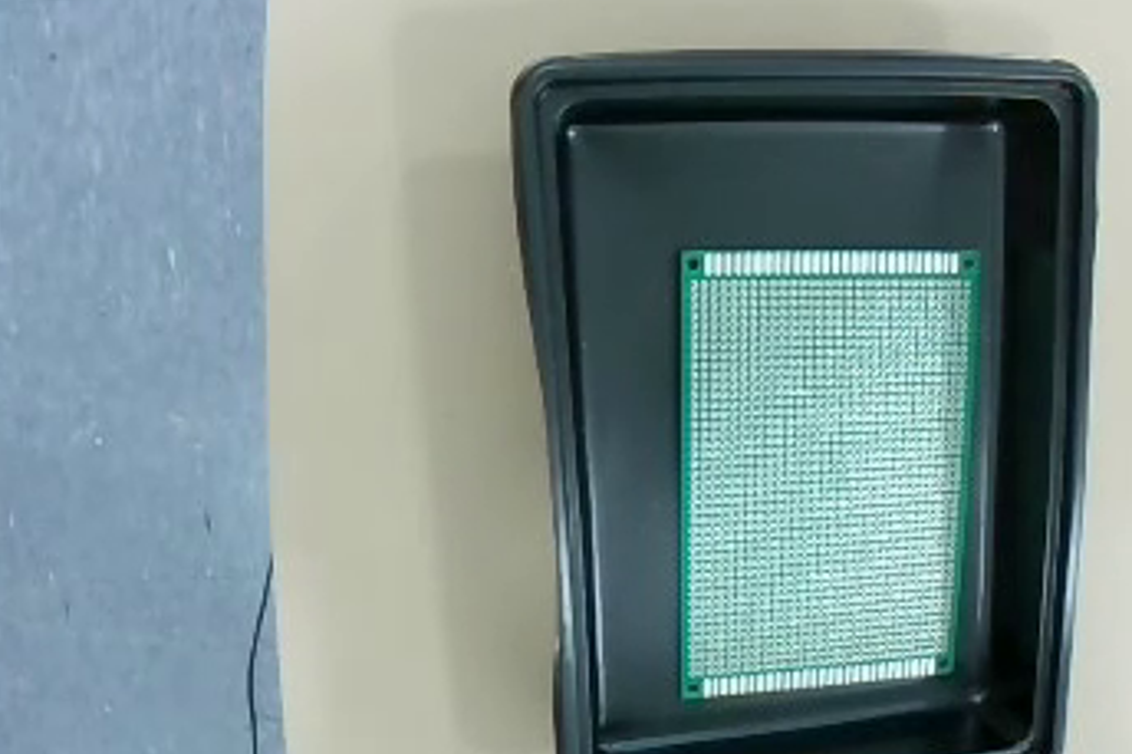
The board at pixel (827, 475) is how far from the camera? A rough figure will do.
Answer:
31 cm
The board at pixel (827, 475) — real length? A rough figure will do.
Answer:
12 cm
